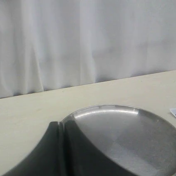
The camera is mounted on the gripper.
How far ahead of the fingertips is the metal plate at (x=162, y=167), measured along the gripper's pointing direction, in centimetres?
18.2 centimetres

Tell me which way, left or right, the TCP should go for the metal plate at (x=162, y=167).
right

